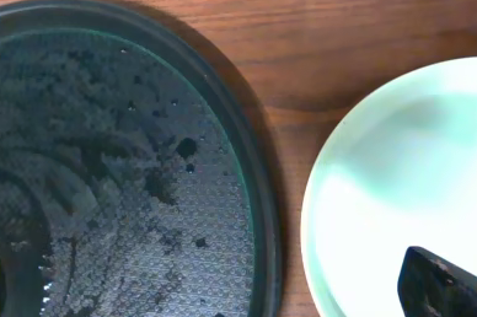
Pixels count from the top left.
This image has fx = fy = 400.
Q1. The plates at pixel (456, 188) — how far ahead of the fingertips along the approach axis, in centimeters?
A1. 11.5 cm

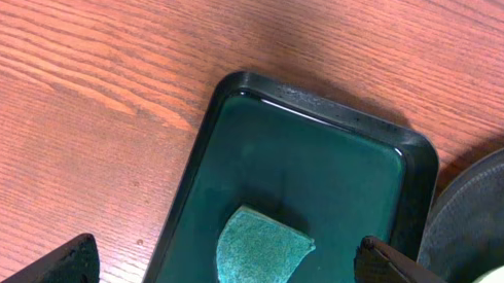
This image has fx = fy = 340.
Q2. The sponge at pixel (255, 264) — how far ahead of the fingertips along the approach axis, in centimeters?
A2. 11.0 cm

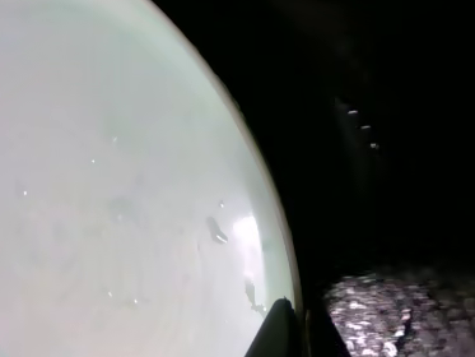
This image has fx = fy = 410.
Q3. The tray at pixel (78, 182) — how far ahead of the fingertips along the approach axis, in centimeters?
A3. 3.8 cm

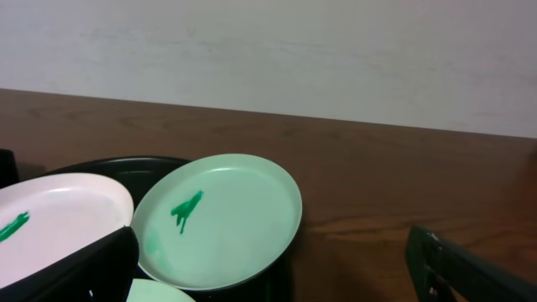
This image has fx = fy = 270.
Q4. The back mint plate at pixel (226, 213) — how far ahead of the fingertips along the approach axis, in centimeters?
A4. 18.1 cm

